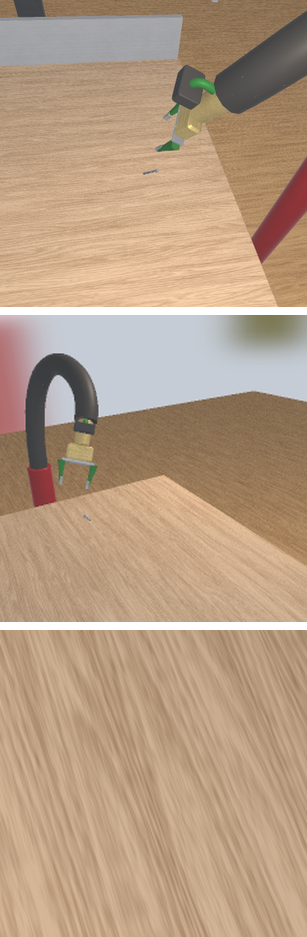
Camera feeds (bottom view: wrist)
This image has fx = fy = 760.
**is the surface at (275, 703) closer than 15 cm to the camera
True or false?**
False

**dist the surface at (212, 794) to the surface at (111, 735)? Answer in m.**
About 0.043 m.

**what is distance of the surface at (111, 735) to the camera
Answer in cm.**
28.6 cm.

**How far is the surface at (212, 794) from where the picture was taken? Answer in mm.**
281 mm.

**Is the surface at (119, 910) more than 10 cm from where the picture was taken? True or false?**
True

